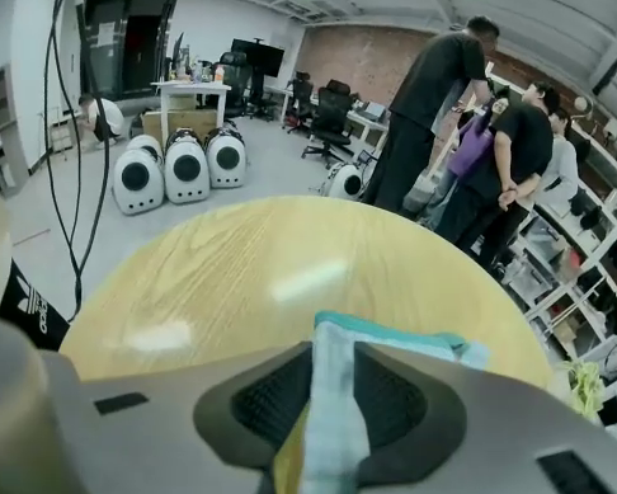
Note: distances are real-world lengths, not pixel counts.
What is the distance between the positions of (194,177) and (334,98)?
7.764 feet

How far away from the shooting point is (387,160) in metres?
1.110

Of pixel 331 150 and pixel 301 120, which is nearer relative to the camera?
pixel 331 150

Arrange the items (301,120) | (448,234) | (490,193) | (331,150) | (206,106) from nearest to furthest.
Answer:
(490,193) < (448,234) < (206,106) < (331,150) < (301,120)

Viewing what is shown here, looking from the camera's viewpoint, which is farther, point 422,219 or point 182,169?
point 422,219

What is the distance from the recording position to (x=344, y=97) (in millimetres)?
2407

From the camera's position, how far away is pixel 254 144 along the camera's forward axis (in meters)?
2.582

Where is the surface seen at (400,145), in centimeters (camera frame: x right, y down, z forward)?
(53.3, -60.6, 97.8)

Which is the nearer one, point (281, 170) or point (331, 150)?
point (281, 170)

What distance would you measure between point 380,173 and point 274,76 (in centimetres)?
473.1

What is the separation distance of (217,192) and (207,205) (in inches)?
7.62

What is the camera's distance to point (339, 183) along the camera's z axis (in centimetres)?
159.0

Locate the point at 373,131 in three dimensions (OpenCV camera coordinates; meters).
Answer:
(1.096, -2.014, 2.907)

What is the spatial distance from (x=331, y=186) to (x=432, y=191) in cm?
120.7

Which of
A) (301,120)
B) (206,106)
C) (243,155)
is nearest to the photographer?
(243,155)

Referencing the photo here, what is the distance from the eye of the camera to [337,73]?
3140 millimetres

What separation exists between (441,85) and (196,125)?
1.950 metres

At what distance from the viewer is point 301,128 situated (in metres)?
3.786

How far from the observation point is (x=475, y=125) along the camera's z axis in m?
1.201

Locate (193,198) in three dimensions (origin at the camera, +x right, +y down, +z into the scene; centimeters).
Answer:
(-83.9, -34.8, 128.7)

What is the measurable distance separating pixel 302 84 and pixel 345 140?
1.804 m

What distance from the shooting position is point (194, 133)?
4.244ft

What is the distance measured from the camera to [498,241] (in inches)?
40.38
